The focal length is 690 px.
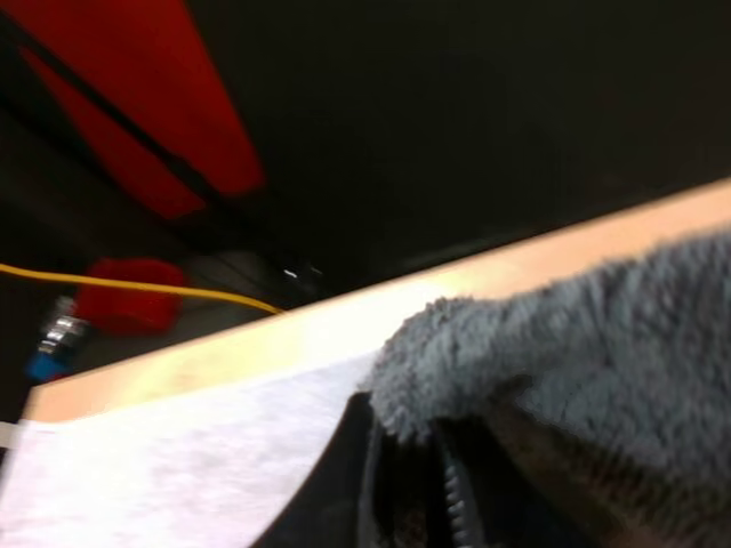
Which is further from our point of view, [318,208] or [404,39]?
[318,208]

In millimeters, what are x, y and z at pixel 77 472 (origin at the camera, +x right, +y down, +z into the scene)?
(-272, 172, 643)

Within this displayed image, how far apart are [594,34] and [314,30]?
0.340 meters

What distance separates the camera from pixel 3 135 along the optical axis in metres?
1.089

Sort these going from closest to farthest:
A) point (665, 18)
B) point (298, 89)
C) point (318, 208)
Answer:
point (665, 18)
point (298, 89)
point (318, 208)

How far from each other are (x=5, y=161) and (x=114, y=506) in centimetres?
72.3

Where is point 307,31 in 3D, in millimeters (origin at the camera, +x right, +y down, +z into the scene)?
(-84, -321, 886)

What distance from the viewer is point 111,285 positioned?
1064mm

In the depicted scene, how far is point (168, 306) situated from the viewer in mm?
1165

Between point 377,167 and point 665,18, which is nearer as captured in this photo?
point 665,18

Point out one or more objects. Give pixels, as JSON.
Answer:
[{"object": "towel", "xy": [594, 343]}]

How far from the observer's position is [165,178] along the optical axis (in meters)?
1.183

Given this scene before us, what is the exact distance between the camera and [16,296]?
1099mm

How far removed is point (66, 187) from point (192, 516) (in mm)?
812

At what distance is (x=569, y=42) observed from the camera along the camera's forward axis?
83.3 cm

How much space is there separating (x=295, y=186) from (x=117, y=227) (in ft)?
1.110

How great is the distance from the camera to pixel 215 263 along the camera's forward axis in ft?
3.840

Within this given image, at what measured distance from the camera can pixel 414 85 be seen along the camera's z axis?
3.019ft
